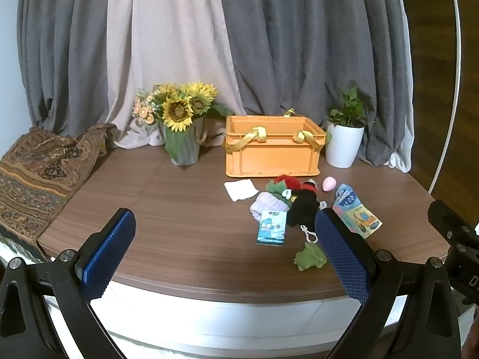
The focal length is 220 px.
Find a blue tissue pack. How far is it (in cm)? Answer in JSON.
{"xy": [274, 220], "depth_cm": 40.5}
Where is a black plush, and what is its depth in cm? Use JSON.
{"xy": [303, 209], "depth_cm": 43.3}
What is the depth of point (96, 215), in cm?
47.2
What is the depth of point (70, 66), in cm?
68.3
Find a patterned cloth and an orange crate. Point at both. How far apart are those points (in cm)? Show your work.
Patterned cloth: at (51, 157), depth ≈ 66.3 cm
Orange crate: at (262, 145), depth ≈ 59.9 cm
Difference across the image ≈ 79.5 cm
Depth difference = 66.3 − 59.9 = 6.4 cm
Straight-line distance = √(difference across the image² + depth difference²) = √(79.5² + 6.4²) = 79.8 cm
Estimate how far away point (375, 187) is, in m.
0.56
